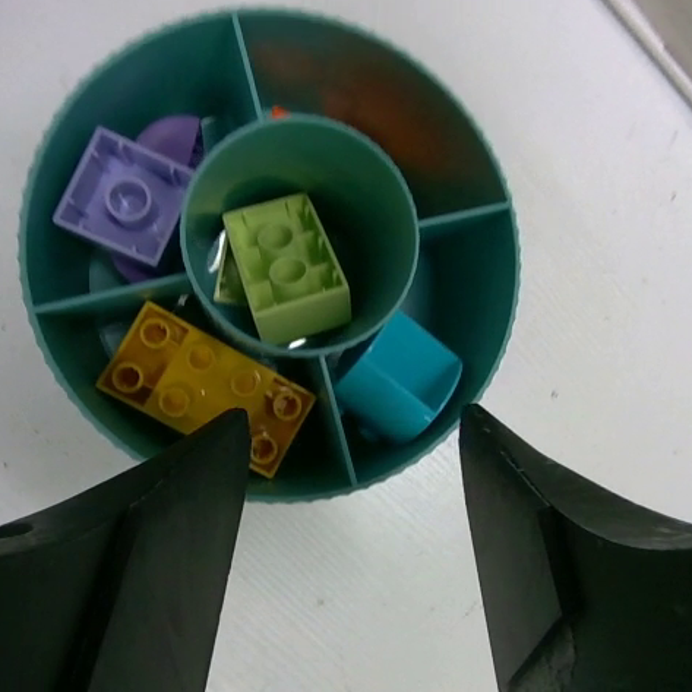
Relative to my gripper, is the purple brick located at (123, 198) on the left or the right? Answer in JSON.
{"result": "left"}

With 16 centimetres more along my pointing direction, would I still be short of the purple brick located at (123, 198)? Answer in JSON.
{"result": false}

